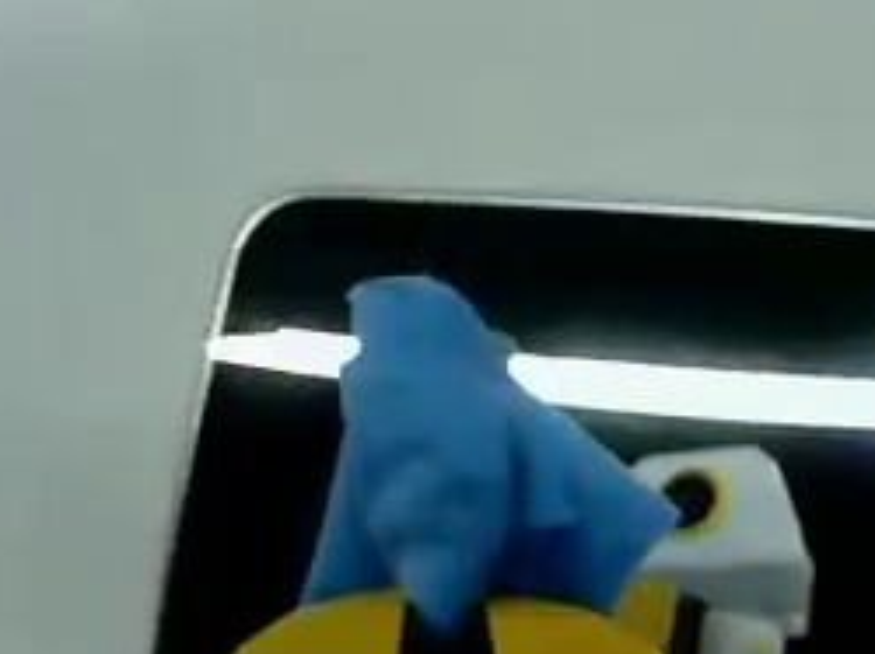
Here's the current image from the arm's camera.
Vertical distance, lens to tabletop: 5.6 inches
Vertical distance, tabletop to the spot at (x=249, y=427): 0.0 inches
